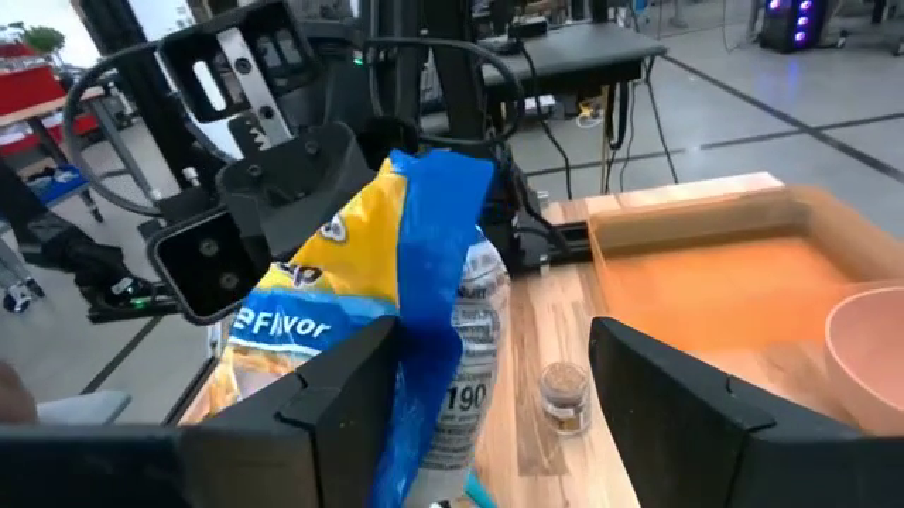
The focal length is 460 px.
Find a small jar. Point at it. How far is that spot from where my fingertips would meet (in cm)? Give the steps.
Where the fingertips would meet: at (497, 334), depth ~ 10.9 cm
Small jar: at (562, 378), depth ~ 37.6 cm
Ahead = object depth - fingertip depth = 37.6 - 10.9 = 26.7 cm
Right of the fingertips ~ 8.0 cm
Down from the fingertips ~ 8.2 cm
Total distance = sqrt(ahead**2 + right**2 + down**2) = sqrt(26.7**2 + 8.0**2 + 8.2**2) = 29.1 cm
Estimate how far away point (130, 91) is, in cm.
51.6
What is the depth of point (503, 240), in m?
0.58
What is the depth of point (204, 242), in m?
0.21
